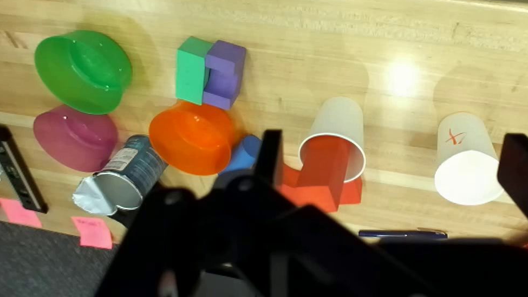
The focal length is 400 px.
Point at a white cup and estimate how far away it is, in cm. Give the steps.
Position in the image: (467, 185)
Edges: (455, 113), (472, 204)
Span in pixels = sqrt((472 - 455)^2 + (204 - 113)^2) = 93 px
Real span: about 10.9 cm
Depth = focal length * real span / span in pixels = 400 * 10.9 / 93 = 46.9 cm
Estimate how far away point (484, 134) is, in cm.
46.0
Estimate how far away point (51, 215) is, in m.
0.82
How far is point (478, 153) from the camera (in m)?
0.42
